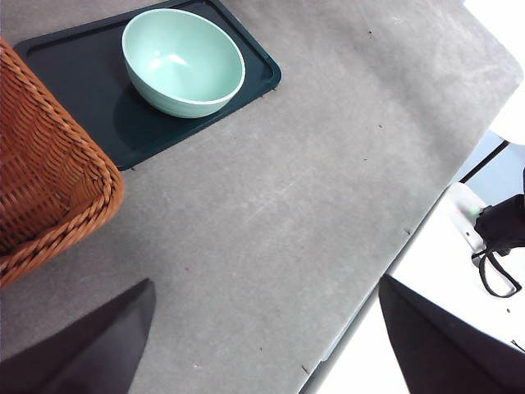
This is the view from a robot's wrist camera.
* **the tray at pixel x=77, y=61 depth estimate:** 15.2 inches
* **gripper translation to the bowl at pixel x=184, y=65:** 3.8 inches to the left; 2.5 inches up; 13.7 inches forward
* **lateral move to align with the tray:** 7.8 inches to the left
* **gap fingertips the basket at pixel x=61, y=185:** 10.2 inches
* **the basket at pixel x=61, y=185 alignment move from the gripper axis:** 6.8 inches to the left; 1.1 inches down
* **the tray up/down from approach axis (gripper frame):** 2.7 inches up
